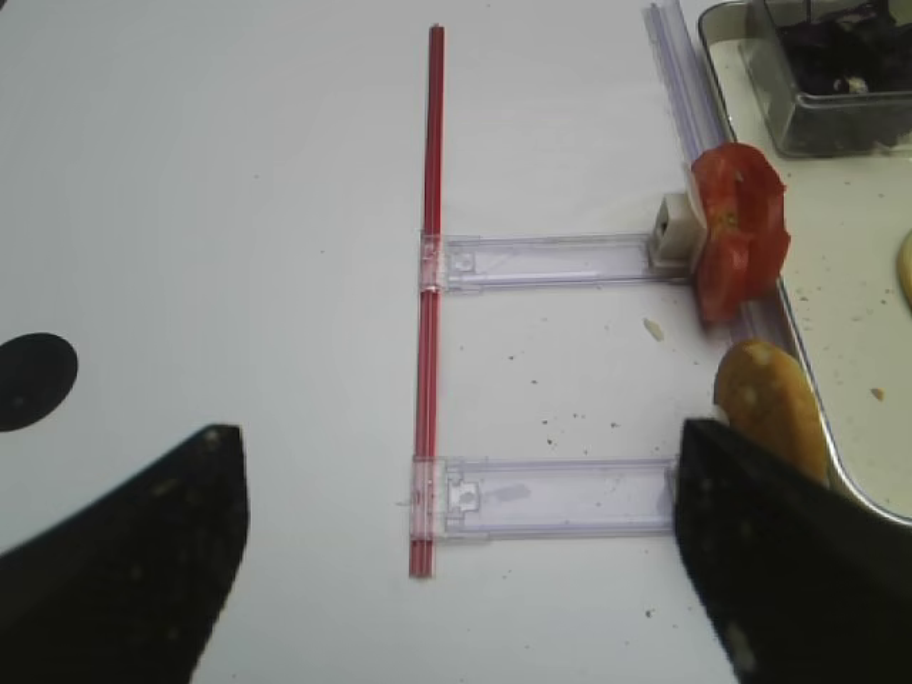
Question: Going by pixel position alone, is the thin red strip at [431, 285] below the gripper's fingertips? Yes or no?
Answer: no

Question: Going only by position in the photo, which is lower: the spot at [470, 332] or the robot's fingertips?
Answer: the robot's fingertips

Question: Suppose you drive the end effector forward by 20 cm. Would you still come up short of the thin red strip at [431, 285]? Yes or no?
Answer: yes

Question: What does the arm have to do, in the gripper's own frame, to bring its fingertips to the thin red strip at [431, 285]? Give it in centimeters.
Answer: 1.3 cm left; 6.4 cm down; 27.8 cm forward

